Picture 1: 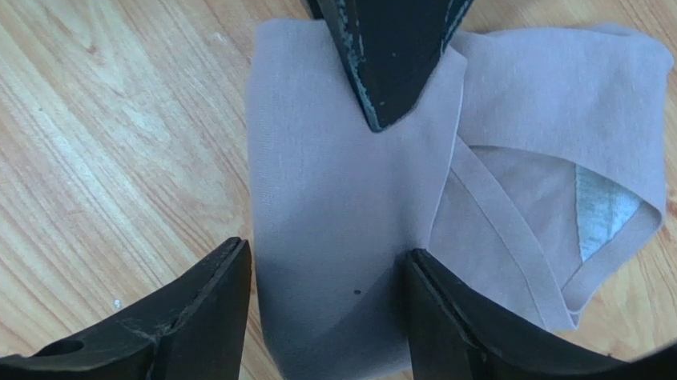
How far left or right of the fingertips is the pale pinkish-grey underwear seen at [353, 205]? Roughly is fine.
right by 7 millimetres
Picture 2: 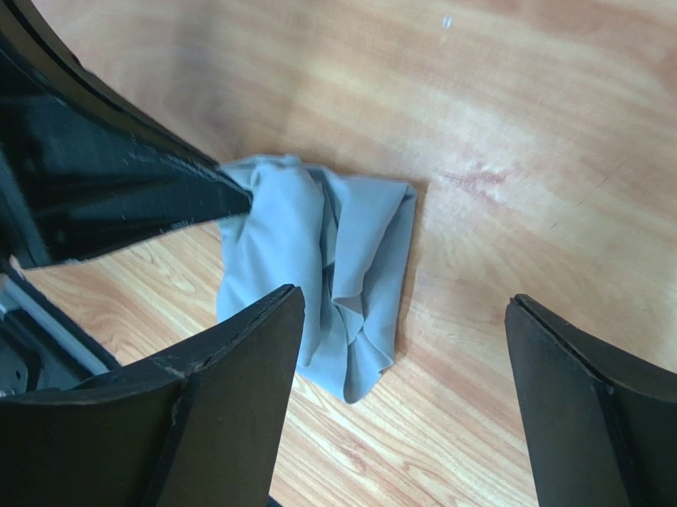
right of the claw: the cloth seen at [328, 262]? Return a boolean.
false
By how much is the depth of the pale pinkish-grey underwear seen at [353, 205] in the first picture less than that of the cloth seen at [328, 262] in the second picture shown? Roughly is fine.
65 millimetres
